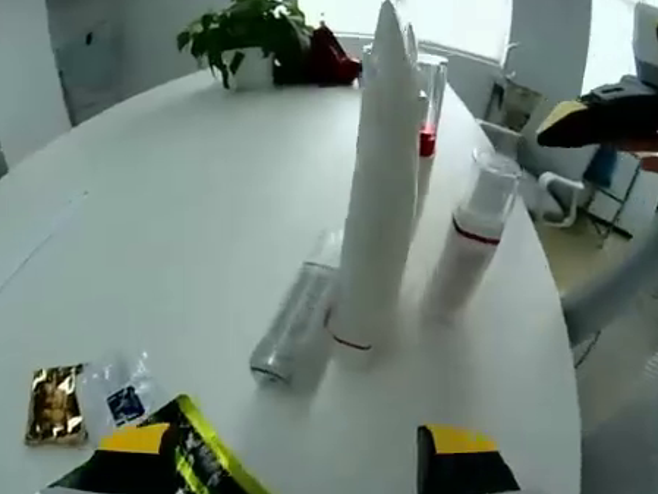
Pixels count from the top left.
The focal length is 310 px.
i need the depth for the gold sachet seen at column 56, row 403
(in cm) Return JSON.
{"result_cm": 13.1}
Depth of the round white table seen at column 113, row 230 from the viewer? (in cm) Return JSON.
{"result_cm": 27.9}
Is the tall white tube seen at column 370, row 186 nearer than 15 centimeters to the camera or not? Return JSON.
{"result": true}
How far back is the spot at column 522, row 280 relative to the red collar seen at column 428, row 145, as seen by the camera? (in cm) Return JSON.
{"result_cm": 11.3}
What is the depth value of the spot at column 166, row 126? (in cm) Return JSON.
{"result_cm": 54.9}
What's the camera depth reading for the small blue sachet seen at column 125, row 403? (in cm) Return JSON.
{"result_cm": 14.5}
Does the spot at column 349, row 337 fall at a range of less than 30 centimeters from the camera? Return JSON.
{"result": true}
